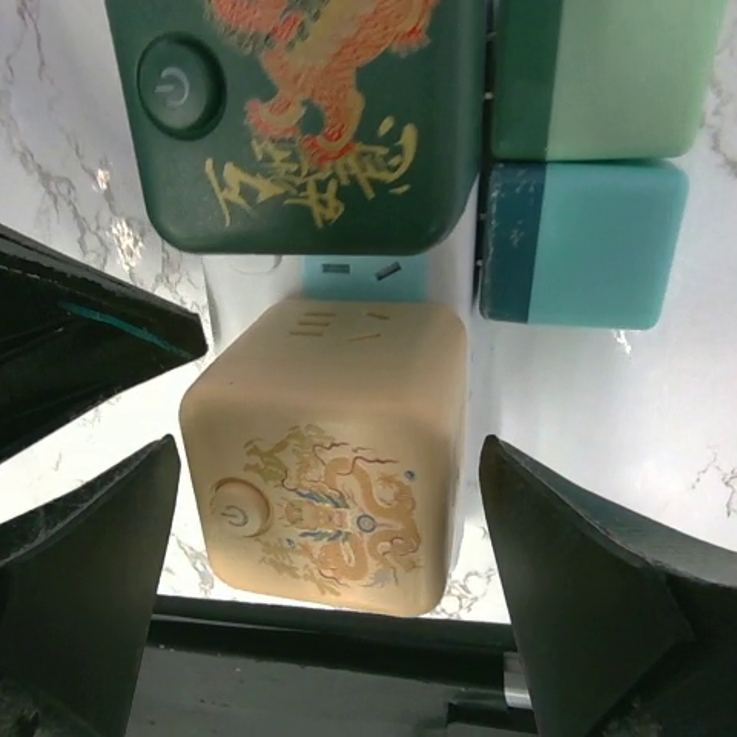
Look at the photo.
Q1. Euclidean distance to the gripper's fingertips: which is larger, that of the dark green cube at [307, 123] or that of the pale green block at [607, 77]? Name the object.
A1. The pale green block

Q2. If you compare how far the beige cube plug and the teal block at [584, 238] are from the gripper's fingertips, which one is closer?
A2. The beige cube plug

